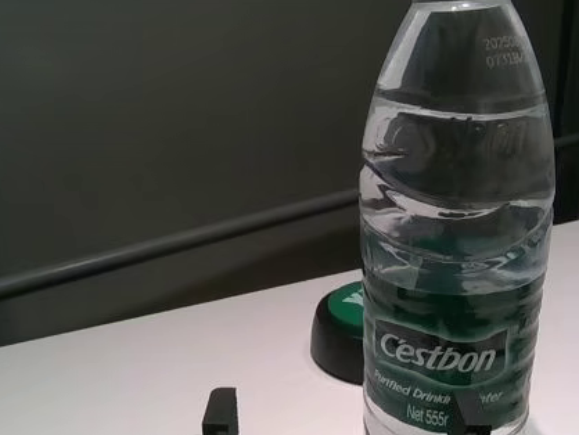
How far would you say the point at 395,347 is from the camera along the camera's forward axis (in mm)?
189

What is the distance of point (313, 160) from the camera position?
95.0cm

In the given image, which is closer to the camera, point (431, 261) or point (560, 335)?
point (431, 261)

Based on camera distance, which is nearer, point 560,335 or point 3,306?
point 560,335

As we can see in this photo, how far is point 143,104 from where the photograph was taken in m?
0.804

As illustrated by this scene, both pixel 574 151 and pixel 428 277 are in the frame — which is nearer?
pixel 428 277

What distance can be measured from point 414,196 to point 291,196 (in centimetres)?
78.4

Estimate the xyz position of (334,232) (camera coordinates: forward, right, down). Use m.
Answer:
(1.034, 0.087, 0.029)

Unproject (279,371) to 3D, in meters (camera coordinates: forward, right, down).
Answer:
(0.342, -0.006, 0.099)

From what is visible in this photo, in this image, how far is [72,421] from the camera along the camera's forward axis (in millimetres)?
314

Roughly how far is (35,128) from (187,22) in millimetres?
256

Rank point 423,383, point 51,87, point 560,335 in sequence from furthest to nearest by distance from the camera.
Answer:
point 51,87 > point 560,335 > point 423,383

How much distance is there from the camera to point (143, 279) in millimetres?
893

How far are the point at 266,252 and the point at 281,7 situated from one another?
1.336ft

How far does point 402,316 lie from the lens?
7.23 inches

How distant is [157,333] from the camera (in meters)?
0.403

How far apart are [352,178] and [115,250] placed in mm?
429

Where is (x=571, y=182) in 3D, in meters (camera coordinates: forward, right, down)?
(1.163, 0.618, -0.078)

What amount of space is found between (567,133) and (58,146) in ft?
3.581

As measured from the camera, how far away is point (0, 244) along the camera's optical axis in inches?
30.48

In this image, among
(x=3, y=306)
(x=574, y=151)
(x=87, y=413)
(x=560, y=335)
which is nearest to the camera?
(x=87, y=413)

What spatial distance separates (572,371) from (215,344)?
0.767 ft

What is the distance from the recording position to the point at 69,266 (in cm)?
70.2
